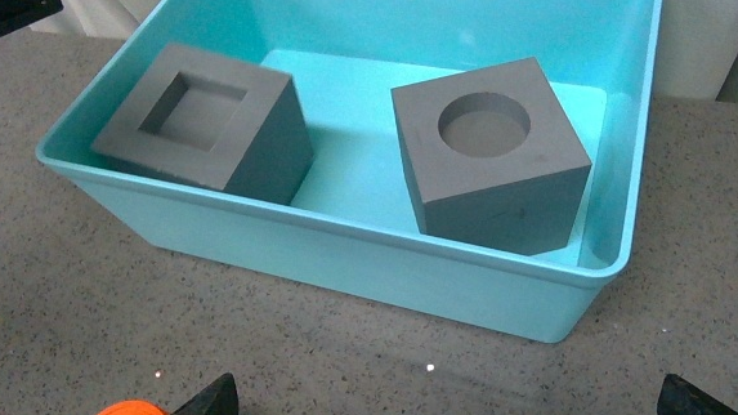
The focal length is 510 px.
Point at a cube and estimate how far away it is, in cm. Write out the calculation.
Location: (213, 121)
Opposite edges: (123, 102), (308, 140)
Span in the image = √((308 − 123)² + (140 − 102)²) = 189 px
Actual span ≈ 11.9 cm
Depth = focal length × actual span ÷ span in the image = 510 × 11.9 ÷ 189 = 32.1 cm
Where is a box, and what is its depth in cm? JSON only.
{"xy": [362, 27], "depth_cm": 42.1}
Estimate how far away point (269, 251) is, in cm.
30.4
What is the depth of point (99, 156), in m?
0.319
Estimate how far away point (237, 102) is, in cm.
32.8
